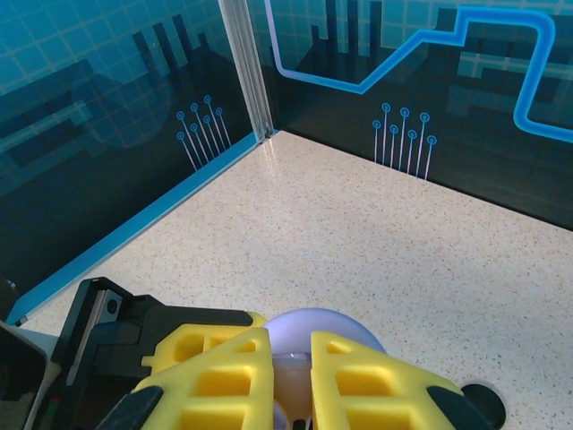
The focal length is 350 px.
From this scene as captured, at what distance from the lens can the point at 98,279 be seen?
0.146m

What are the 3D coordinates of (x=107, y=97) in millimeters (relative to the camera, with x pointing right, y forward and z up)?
(-320, 618, 216)

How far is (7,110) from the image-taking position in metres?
0.522

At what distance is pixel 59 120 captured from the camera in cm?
57.6

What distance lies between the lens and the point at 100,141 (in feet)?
2.093

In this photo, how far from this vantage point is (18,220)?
1.934ft

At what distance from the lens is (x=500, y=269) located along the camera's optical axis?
0.509 metres

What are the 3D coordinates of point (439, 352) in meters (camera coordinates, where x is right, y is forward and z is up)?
(0.192, 0.442, -0.170)

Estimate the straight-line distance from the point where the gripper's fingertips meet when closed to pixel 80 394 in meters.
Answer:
0.079

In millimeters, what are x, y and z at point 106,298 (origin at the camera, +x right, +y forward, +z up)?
(-75, 144, -33)

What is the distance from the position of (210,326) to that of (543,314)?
1.623ft

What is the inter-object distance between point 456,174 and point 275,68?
0.438m

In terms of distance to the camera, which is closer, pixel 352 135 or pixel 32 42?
pixel 32 42

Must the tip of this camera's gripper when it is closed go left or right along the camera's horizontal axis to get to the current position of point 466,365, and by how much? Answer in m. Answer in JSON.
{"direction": "right", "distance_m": 0.217}

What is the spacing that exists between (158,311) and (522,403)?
43.9cm

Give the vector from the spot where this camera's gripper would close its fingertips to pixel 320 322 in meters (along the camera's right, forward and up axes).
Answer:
(0.009, 0.018, 0.002)

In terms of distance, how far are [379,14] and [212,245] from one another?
0.469m

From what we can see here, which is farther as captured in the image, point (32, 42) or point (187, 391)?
point (32, 42)

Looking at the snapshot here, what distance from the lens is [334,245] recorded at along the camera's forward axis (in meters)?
0.590

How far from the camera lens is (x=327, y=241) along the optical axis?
1.969 ft

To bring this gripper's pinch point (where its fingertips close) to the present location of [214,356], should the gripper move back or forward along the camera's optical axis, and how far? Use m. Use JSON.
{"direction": "back", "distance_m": 0.018}

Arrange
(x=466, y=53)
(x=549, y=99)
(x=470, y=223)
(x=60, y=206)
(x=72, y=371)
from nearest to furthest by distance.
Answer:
(x=72, y=371) < (x=549, y=99) < (x=466, y=53) < (x=470, y=223) < (x=60, y=206)

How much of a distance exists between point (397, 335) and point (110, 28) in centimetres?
65.7

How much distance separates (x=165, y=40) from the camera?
2.136ft

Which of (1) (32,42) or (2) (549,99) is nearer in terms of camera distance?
(2) (549,99)

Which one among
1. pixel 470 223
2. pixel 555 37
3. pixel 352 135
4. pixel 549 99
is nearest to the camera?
pixel 555 37

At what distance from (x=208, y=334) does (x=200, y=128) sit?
2.376 ft
